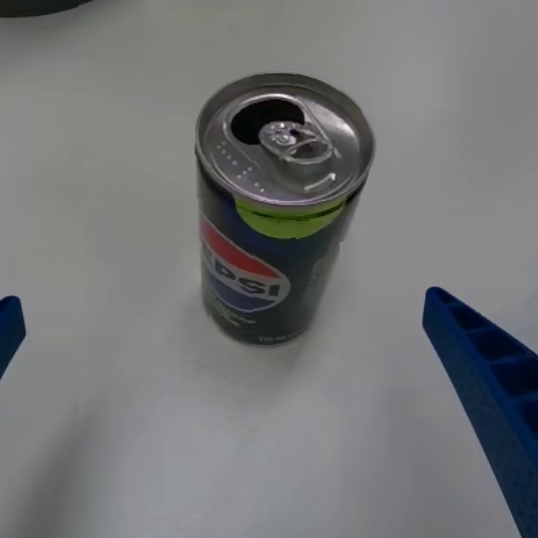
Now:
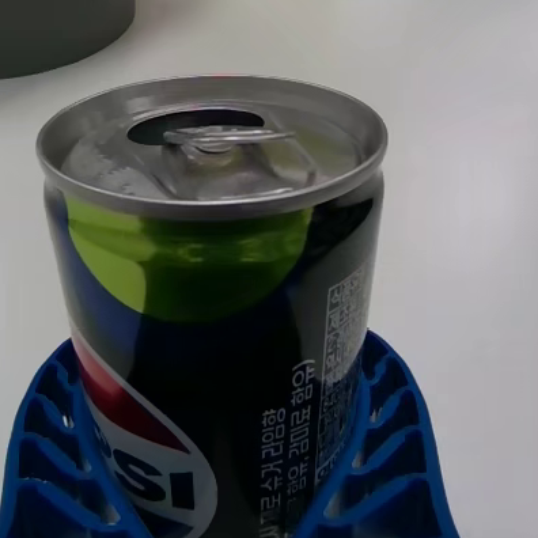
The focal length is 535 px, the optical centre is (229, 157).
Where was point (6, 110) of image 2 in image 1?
[58, 44]
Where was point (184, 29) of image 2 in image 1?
out of view
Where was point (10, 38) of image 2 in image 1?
out of view
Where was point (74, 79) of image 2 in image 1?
[103, 13]
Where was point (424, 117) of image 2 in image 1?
[379, 24]
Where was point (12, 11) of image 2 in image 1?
out of view
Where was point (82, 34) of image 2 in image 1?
out of view
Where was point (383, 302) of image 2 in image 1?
hidden
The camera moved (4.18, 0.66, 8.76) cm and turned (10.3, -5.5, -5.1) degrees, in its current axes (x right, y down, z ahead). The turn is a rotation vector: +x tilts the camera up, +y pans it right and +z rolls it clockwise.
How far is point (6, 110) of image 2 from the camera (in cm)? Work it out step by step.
Same point in image 1: (58, 44)
Lens distortion: small
Corrected for the turn = (58, 44) rotated by (-10.3, 5.5, 5.1) degrees = (122, 132)
Disparity in x = 122 - 6 = 116 px
Pixels from centre = 122 - 229 = -107 px
Depth = (focal length · move right - pixels from centre · move ahead) / disparity = (535 · 4.18 - (-107) · 8.76) / 116 = (2236.3 - (-937.32)) / 116 = 3173.62 / 116 = 27.4 cm
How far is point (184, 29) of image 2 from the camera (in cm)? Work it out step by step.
Same point in image 1: out of view, so can't triangulate
Estimated depth ≈ 34.0 cm
